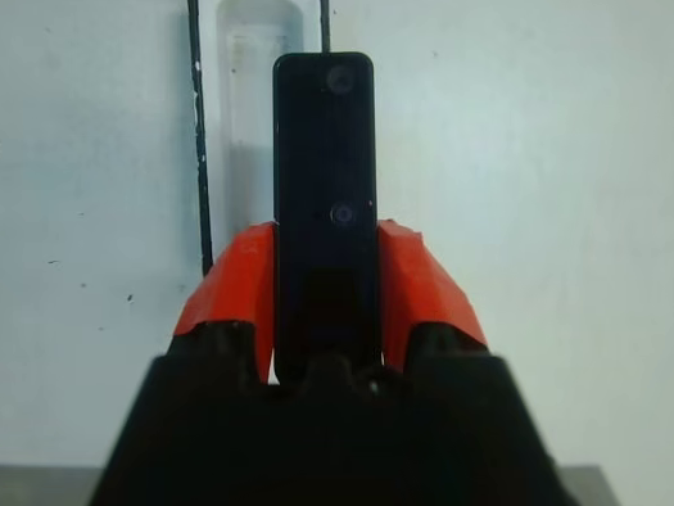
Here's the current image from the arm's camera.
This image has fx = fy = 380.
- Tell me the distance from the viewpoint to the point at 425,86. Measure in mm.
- 171 mm
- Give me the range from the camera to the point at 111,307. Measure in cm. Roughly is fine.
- 15 cm
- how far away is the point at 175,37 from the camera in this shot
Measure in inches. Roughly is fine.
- 6 in
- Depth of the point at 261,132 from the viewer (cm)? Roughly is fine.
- 16 cm
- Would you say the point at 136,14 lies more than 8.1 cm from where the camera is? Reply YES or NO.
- YES
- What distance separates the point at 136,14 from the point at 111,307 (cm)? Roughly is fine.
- 12 cm
